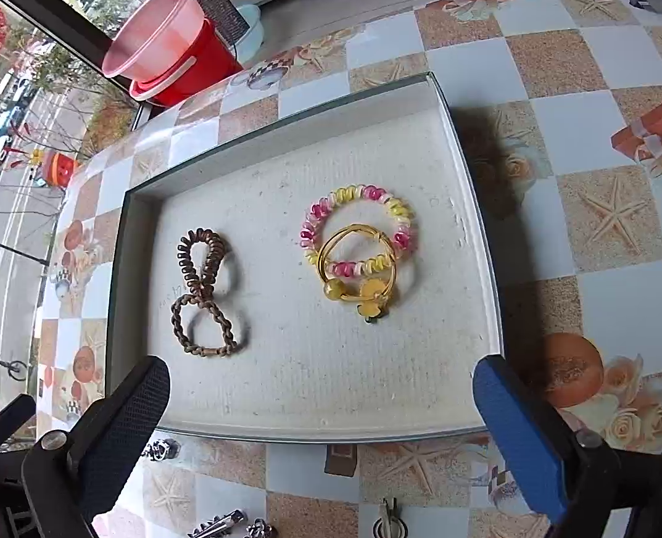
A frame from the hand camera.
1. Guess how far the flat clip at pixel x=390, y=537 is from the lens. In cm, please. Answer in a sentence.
Relative to the camera, the flat clip at pixel x=390, y=537 sits at a depth of 18.2 cm.
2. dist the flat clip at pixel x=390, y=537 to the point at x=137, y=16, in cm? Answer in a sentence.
The vector from the flat clip at pixel x=390, y=537 to the point at x=137, y=16 has a length of 145.4 cm.
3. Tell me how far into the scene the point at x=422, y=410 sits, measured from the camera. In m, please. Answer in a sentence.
The depth of the point at x=422, y=410 is 0.199 m.
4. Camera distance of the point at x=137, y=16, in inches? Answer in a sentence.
In this image, the depth of the point at x=137, y=16 is roughly 37.7 in.
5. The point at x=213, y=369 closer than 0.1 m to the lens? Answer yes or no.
no
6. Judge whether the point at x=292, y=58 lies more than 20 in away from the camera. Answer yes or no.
no
